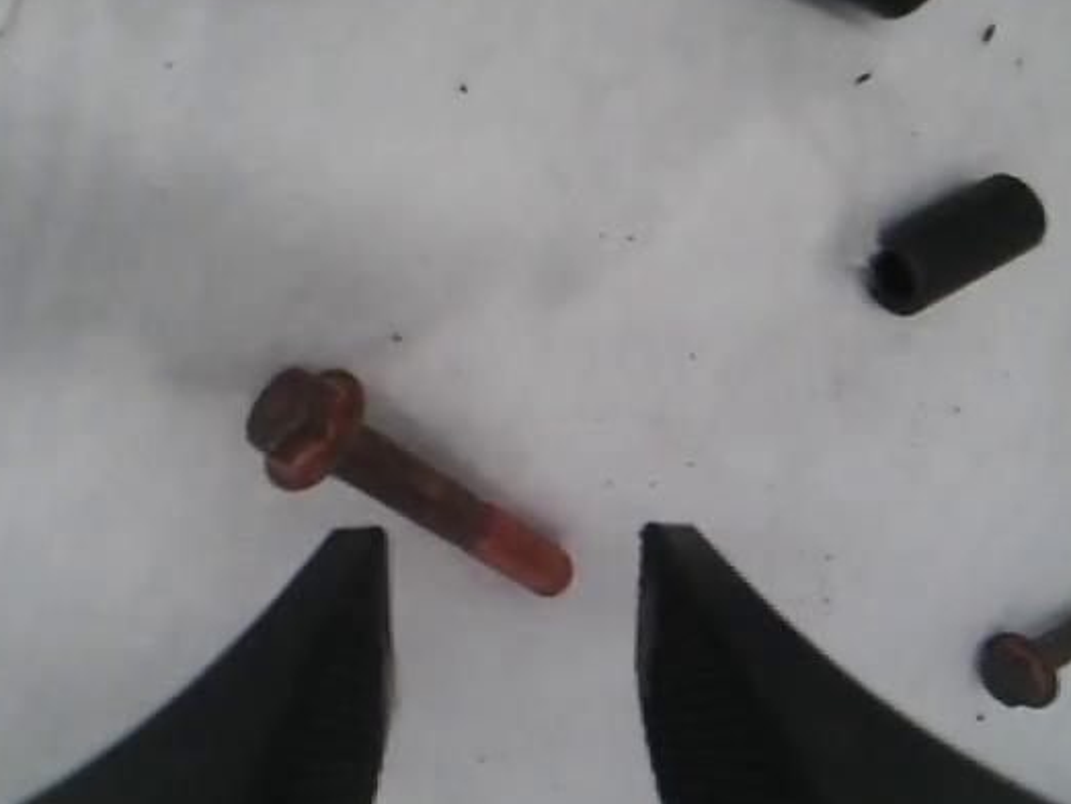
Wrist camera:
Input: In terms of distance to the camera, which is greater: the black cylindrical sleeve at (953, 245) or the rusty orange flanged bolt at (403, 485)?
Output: I'd go with the black cylindrical sleeve.
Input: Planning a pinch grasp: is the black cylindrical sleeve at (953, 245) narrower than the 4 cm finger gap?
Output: yes
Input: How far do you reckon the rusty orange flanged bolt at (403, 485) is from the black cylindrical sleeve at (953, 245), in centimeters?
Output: It comes to 12 cm.
